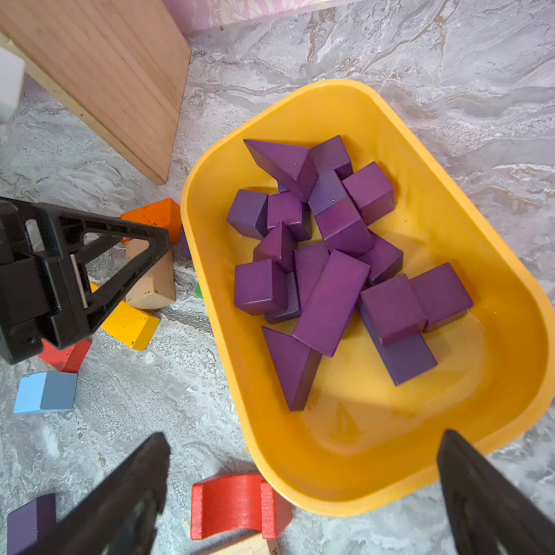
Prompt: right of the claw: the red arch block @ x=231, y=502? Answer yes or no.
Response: no

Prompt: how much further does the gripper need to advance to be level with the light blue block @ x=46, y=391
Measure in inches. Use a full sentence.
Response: The fingertips would come level with the light blue block @ x=46, y=391 after a forward move of 5.2 inches.

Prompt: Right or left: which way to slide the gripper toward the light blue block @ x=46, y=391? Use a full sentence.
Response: Relative to the gripper, the light blue block @ x=46, y=391 is on the left.

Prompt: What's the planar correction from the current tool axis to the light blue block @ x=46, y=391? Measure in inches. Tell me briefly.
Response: It's 8.5 inches to the left and 4.6 inches down.

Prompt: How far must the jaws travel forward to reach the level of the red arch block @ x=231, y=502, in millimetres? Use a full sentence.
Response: The fingertips would come level with the red arch block @ x=231, y=502 after a forward move of 58 millimetres.

